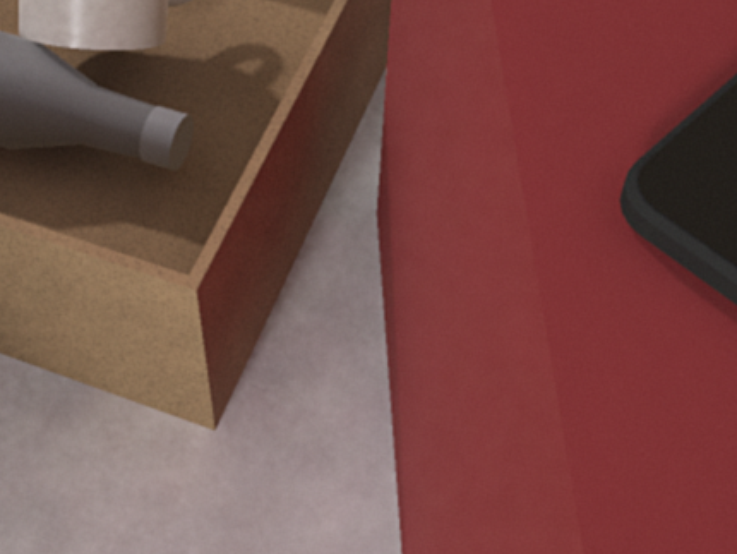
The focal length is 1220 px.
Which would the camera see as farther away: pixel (540, 148) or pixel (381, 541)? -> pixel (381, 541)
How far away from the viewer does pixel (185, 120) sit? Use inches. -> approx. 24.6 inches
I need the actual distance from pixel (492, 251) to pixel (381, 541), not the on-screen one. Use inches. -> approx. 11.8 inches
I'd like to know which is nearer the camera: pixel (191, 378) or pixel (492, 251). -> pixel (492, 251)
Tell me if pixel (194, 390) is nearer to the camera than 40 inches. Yes or no? -> yes
Depth of pixel (220, 18) from the viewer? Use inches. -> approx. 28.4 inches
